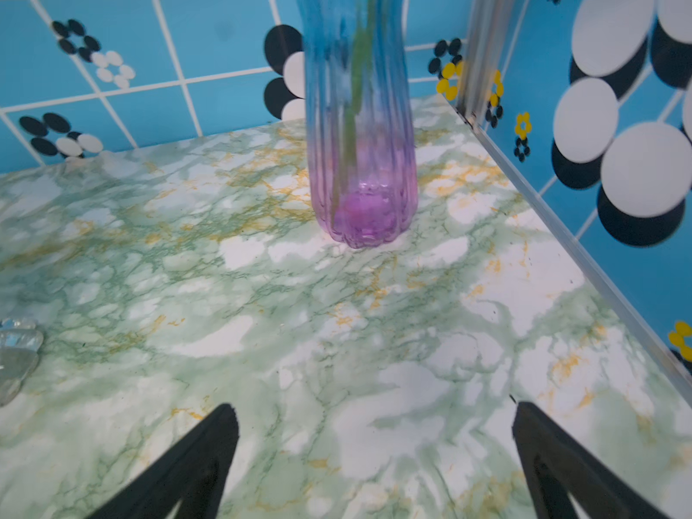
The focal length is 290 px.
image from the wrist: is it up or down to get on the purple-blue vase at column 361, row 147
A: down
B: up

B

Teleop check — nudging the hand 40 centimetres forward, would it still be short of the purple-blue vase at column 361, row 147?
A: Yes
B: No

B

